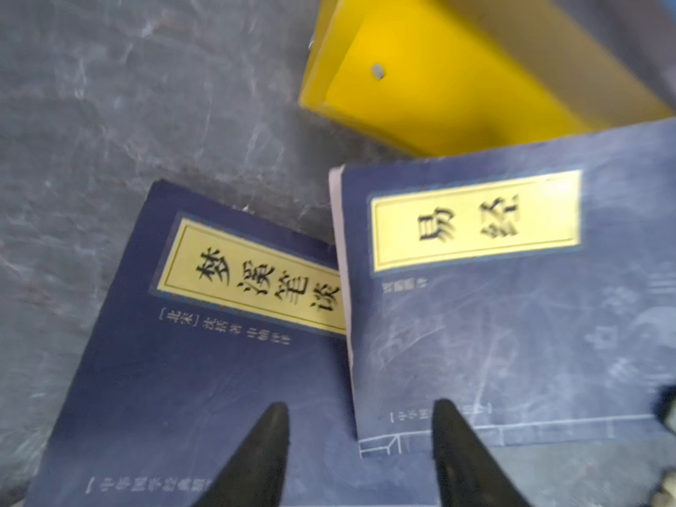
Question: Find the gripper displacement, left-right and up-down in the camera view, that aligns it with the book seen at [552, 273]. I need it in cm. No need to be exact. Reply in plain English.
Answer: Depth aside, aligning with the book seen at [552, 273] needs a move of 9 centimeters to the right and 2 centimeters up.

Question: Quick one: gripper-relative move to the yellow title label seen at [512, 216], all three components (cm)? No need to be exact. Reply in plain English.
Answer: My fingers reach the yellow title label seen at [512, 216] once I move 7 centimeters to the right, 5 centimeters up and 6 centimeters forward.

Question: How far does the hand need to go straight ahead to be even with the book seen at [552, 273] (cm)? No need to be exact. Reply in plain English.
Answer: Only counting the approach direction, the book seen at [552, 273] is forward of the fingertip plane by 5 centimeters.

